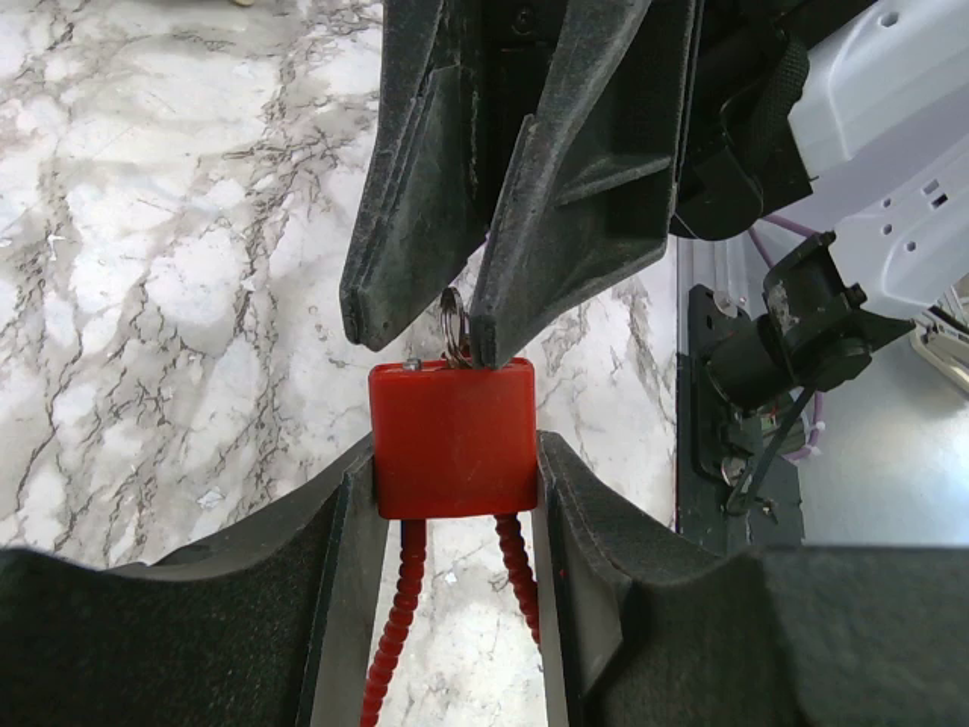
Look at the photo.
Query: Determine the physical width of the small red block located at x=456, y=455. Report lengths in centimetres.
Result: ~3.2 centimetres.
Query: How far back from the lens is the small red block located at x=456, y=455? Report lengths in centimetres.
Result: ~11.6 centimetres.
